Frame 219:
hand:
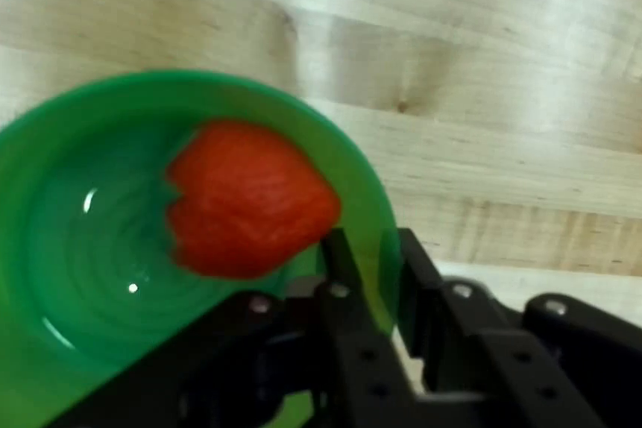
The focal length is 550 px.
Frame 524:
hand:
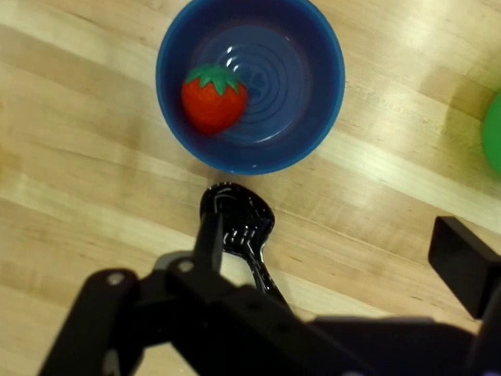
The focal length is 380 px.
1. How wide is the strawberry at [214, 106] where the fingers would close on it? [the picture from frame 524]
44 mm
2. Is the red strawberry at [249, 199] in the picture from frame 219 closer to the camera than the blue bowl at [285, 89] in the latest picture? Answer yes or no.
Yes
